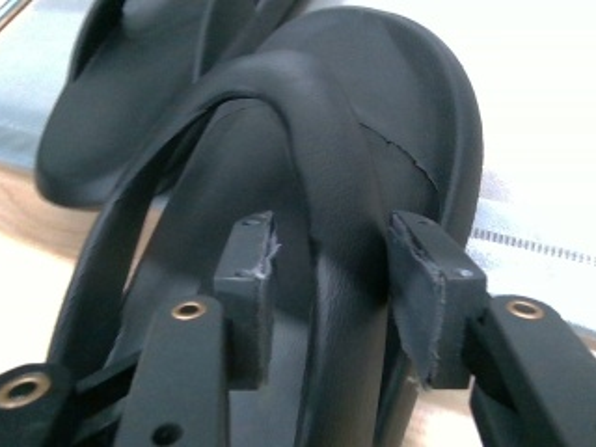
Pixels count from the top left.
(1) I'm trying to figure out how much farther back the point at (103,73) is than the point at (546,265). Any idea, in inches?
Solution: In this image, the point at (103,73) is behind the point at (546,265) by roughly 2.7 in.
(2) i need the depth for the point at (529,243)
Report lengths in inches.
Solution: The distance between the lens and the point at (529,243) is 5.9 in.
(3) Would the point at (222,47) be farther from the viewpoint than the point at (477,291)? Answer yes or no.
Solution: yes
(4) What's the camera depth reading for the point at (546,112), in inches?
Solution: In this image, the depth of the point at (546,112) is roughly 7.0 in.
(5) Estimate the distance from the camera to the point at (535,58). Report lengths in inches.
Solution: From where the picture was taken, the point at (535,58) is about 7.6 in away.
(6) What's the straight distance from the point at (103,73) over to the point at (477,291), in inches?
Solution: The direct distance between the point at (103,73) and the point at (477,291) works out to 8.5 in.
